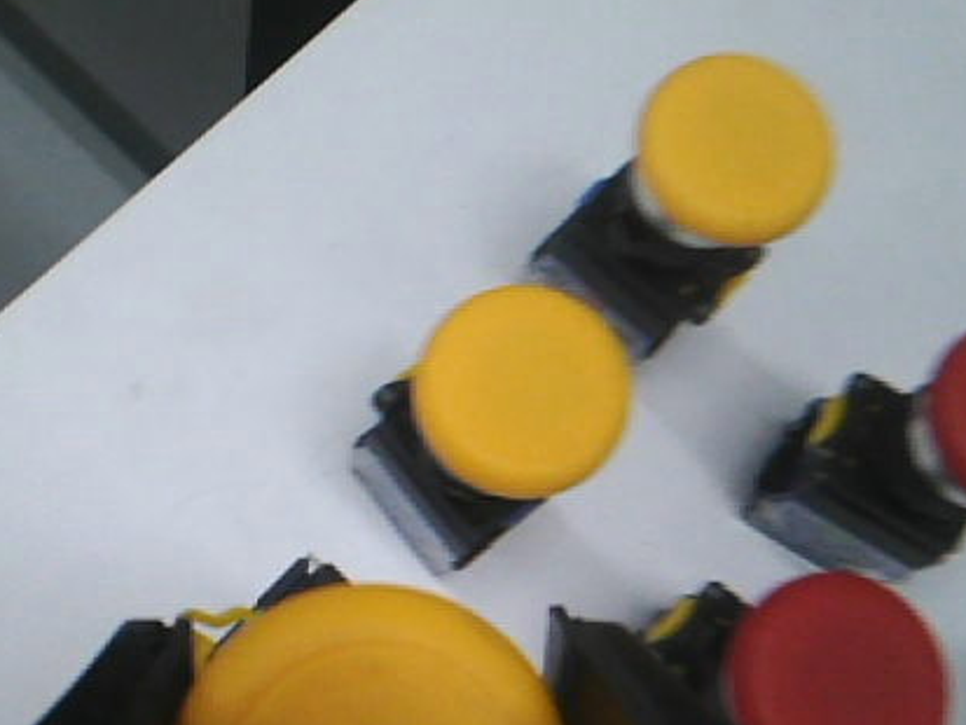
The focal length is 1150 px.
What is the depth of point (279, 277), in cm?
27.5
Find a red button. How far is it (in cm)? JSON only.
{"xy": [836, 679], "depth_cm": 19.1}
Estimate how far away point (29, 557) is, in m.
0.251
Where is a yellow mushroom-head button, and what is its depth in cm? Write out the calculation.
Pixel: (737, 136)
Edge pixels: (647, 105), (822, 193)
Size in the image = √((822 - 647)² + (193 - 105)²) = 196 px
Physical size ≈ 3.6 cm
Depth = focal length × physical size / size in the image = 1150 × 3.6 / 196 = 21.1 cm
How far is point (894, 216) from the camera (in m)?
0.304
